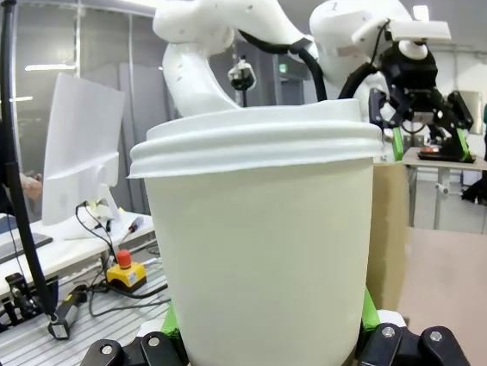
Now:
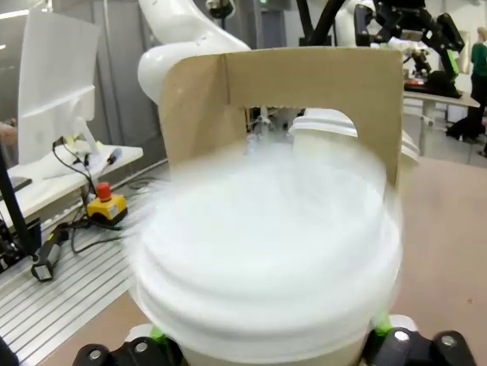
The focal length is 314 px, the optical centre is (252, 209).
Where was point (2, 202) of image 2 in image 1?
[22, 256]
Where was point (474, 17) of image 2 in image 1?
[485, 77]
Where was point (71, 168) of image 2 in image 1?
[93, 233]
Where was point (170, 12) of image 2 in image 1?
[192, 89]
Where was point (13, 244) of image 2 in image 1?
[32, 301]
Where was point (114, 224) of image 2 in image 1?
[132, 291]
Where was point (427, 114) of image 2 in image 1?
[442, 181]
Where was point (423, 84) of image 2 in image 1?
[438, 151]
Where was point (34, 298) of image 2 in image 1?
[50, 354]
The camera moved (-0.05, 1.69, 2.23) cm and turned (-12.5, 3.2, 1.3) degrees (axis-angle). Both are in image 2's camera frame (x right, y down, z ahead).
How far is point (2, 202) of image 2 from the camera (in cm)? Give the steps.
Match in image 1: (22, 256)
Lens distortion: too large to triangulate
Depth by eye ≈ 70.0 cm
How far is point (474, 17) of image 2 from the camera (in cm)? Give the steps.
Match in image 1: (485, 77)
Lens distortion: too large to triangulate
Depth by eye ≈ 367.1 cm
